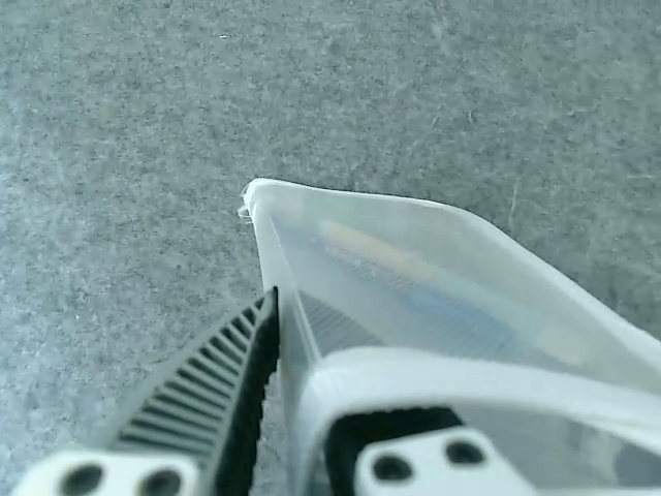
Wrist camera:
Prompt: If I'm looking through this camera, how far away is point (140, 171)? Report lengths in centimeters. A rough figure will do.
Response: 31 cm

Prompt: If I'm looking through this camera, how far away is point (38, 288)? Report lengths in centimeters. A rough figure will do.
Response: 28 cm

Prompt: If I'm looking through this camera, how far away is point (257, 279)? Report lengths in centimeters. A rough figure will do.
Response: 29 cm

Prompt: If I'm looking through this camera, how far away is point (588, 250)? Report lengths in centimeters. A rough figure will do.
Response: 31 cm

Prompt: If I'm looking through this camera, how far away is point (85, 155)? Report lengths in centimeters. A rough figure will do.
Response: 31 cm

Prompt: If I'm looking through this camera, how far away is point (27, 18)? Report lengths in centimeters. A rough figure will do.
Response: 34 cm

